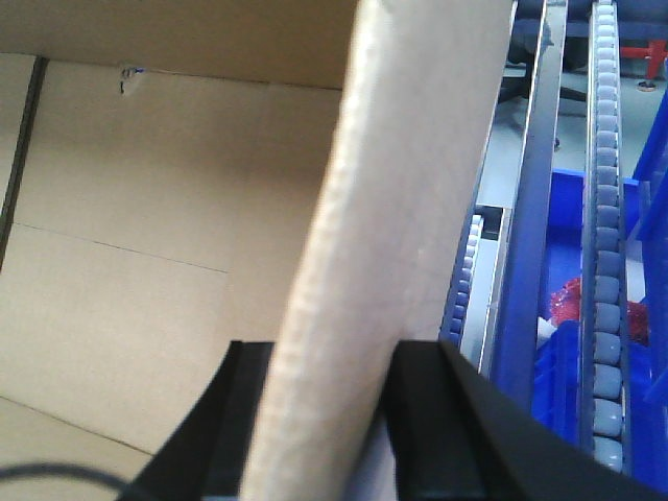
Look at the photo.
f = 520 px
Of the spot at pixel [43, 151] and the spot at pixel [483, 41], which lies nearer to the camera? the spot at pixel [483, 41]
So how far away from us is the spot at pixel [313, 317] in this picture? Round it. 6 centimeters
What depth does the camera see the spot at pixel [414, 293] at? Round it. 12 centimeters
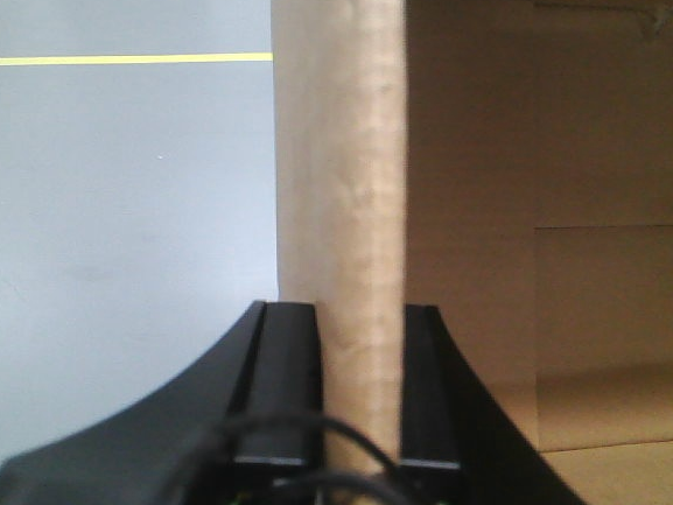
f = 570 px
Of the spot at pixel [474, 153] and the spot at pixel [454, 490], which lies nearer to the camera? the spot at pixel [454, 490]
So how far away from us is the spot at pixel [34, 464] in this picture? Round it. 6 centimeters
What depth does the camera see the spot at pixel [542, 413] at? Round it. 33 centimeters
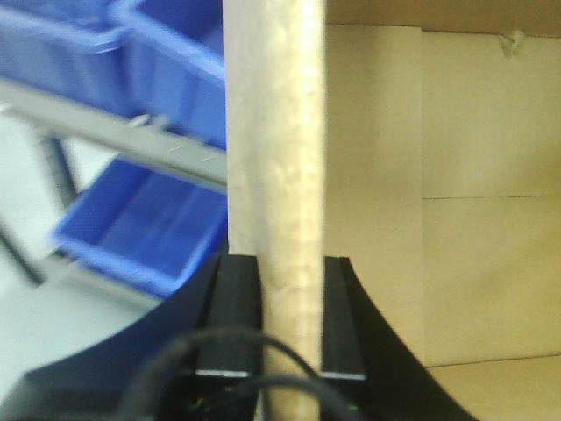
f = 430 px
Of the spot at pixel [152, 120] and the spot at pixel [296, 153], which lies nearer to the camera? the spot at pixel [296, 153]
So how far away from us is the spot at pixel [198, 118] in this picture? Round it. 63 centimeters
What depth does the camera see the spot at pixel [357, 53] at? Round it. 30 centimeters
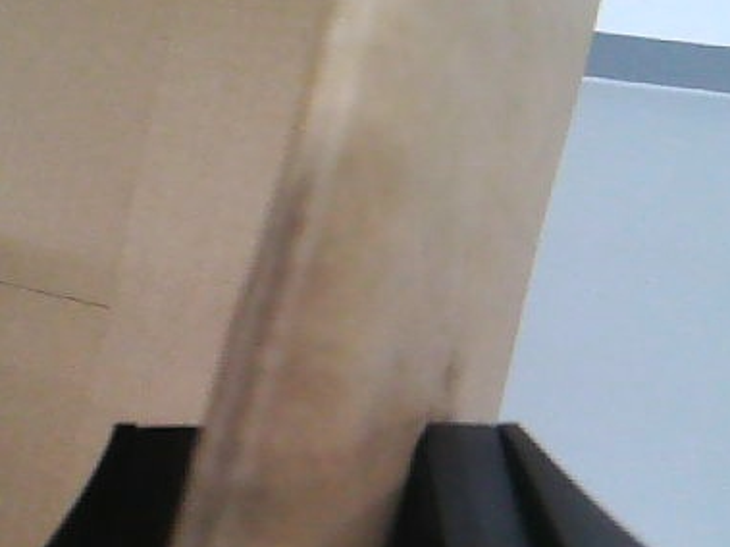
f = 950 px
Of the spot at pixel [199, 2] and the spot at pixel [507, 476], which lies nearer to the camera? the spot at pixel [507, 476]
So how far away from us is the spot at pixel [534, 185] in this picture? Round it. 21 centimeters
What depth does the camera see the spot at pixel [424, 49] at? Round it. 9 centimeters
